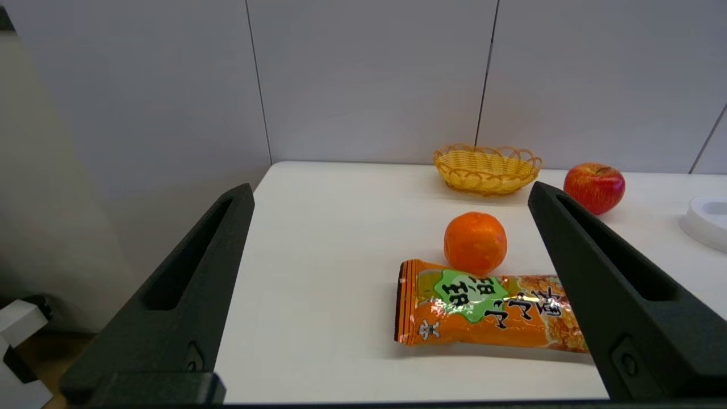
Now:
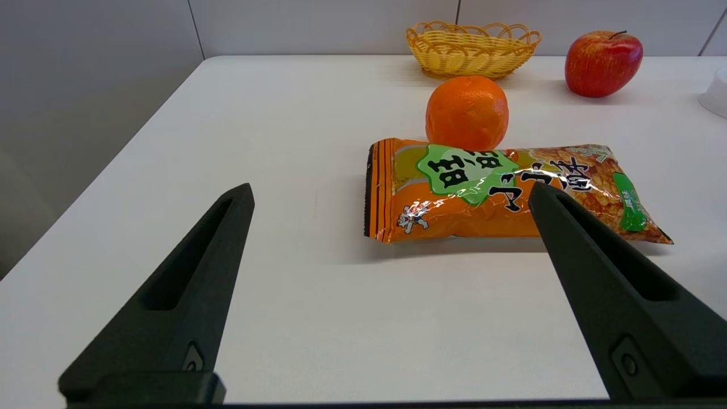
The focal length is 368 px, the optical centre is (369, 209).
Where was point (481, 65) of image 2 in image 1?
[493, 185]
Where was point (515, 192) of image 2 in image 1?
[503, 315]
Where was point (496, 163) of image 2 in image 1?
[491, 290]
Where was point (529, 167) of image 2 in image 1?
[515, 295]
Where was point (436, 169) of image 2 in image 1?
[447, 292]
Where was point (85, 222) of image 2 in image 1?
hidden
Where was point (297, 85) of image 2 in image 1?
[345, 194]
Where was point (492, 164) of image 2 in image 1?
[488, 291]
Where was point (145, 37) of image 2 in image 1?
[229, 146]
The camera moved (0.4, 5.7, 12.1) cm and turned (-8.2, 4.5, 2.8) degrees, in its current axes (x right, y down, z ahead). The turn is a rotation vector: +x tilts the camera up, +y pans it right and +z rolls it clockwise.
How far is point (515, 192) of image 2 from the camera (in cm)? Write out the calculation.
In image 1: (503, 315)
Lens distortion: small
With the camera's turn undone = (503, 315) rotated by (8.2, -4.5, -2.8) degrees = (471, 252)
Disparity in y = 252 - 192 = 60 px
Pixels from centre = 252 - 209 = 43 px
Depth = (focal length · move down - pixels from centre · move ahead) / disparity = (368 · 5.7 - 43 · 12.1) / 60 = (2097.6 - 520.3) / 60 = 1577.3 / 60 = 26.3 cm
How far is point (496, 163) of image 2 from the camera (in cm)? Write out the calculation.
In image 1: (491, 290)
Lens distortion: small
With the camera's turn undone = (491, 290) rotated by (8.2, -4.5, -2.8) degrees = (460, 230)
Disparity in y = 230 - 163 = 67 px
Pixels from centre = 230 - 209 = 21 px
Depth = (focal length · move down - pixels from centre · move ahead) / disparity = (368 · 5.7 - 21 · 12.1) / 67 = (2097.6 - 254.1) / 67 = 1843.5 / 67 = 27.5 cm
